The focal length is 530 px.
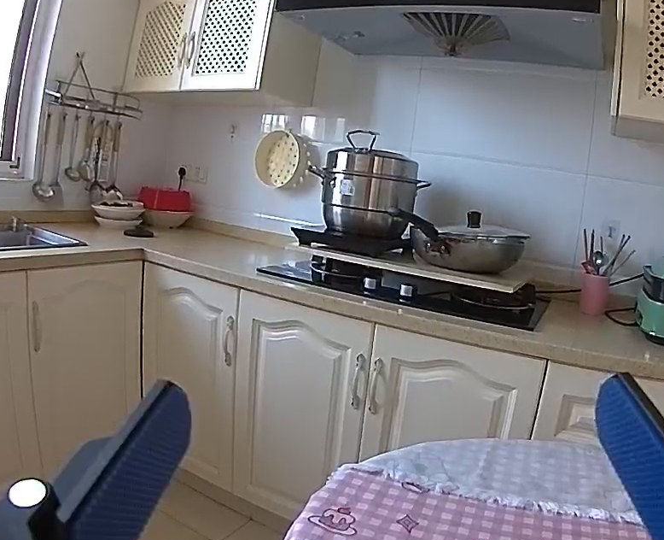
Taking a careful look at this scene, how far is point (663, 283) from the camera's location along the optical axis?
1.044 meters

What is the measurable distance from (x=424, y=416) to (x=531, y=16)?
0.999m

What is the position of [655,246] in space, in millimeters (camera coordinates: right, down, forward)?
(973, -58, 1378)

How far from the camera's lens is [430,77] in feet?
5.582

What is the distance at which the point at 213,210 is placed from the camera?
2206mm

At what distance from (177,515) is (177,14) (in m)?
1.807

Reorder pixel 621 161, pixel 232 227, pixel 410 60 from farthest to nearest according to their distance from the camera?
pixel 232 227 → pixel 410 60 → pixel 621 161

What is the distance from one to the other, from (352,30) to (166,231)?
3.475ft

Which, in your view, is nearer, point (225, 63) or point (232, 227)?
point (225, 63)

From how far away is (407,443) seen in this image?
4.025 ft

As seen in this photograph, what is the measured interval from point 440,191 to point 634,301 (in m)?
0.724

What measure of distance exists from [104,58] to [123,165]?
1.514ft

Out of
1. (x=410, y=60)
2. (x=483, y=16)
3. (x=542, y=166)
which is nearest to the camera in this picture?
(x=483, y=16)

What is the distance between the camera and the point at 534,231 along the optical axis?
156.5 centimetres

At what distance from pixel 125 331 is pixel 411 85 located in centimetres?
126.4

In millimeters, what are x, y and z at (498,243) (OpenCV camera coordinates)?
(425, -65, 1301)

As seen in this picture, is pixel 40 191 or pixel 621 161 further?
pixel 40 191

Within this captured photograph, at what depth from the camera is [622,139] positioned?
1.407 m

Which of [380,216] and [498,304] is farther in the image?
[380,216]

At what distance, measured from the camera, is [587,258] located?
55.22 inches

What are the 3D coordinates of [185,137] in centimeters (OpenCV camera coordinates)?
(-66.7, -58.4, 226.0)

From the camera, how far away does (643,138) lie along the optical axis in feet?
4.391

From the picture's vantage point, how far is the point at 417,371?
1195 millimetres
